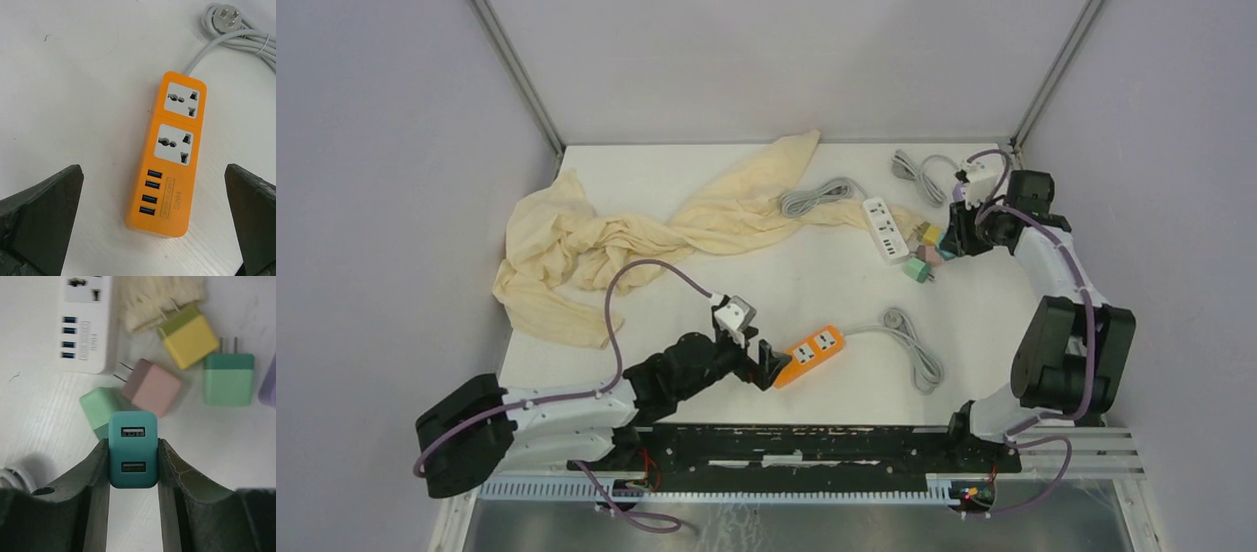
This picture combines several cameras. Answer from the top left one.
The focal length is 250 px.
Estimate how much forward motion is left before the fingertips draw even with the orange power strip @ column 170, row 156. (Unit: centimetres) Tell me briefly.
4.8 cm ahead.
In which direction and by how much should the end effector translate sideways to align with the orange power strip @ column 170, row 156 (centimetres)? Tell me briefly.
I'd say 1.4 cm to the right.
